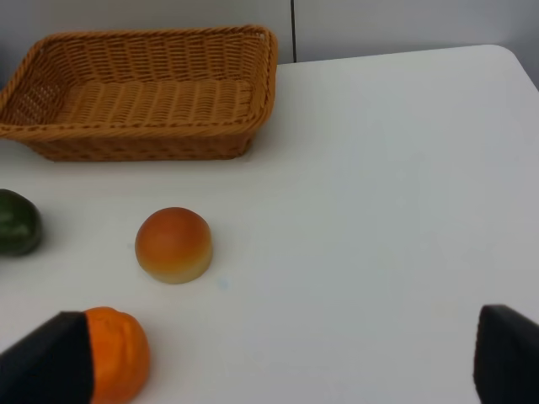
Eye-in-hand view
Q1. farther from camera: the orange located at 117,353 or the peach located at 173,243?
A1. peach

